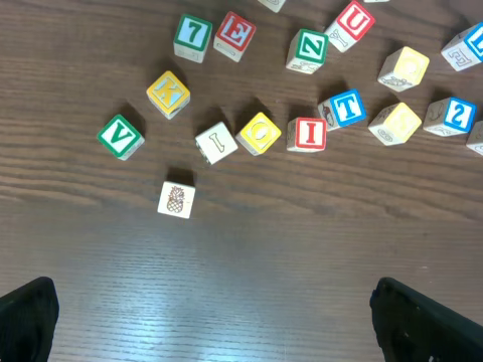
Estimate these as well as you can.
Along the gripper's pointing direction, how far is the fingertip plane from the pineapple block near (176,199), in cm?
19.5 cm
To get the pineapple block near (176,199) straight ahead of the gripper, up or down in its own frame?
down
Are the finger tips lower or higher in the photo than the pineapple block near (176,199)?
lower
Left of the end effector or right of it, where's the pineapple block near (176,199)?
left
